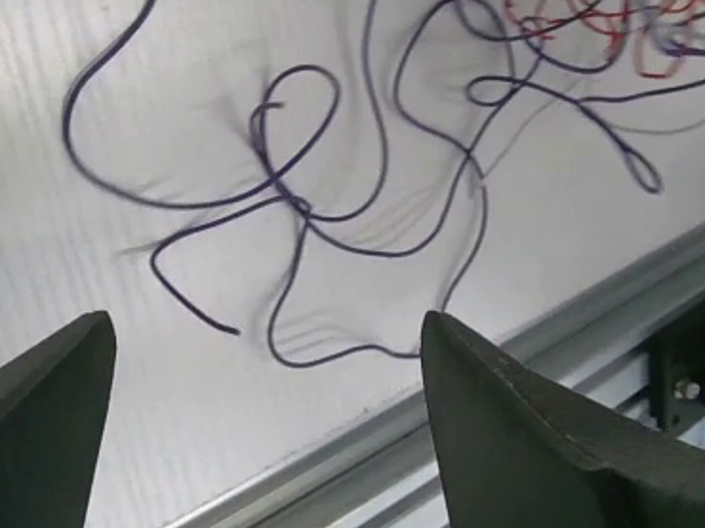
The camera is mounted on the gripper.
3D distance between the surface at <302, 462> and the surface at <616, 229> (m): 0.20
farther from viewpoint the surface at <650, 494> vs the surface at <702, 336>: surface at <702, 336>
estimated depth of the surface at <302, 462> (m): 0.30
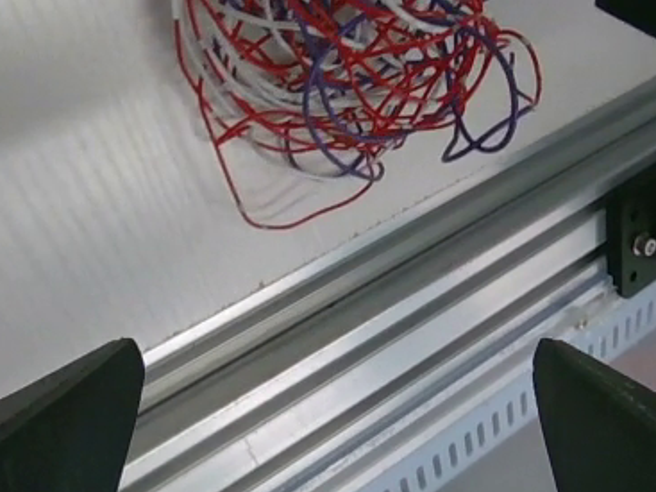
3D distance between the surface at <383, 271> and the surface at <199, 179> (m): 0.10
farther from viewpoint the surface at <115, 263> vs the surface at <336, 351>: surface at <336, 351>
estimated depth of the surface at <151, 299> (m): 0.25
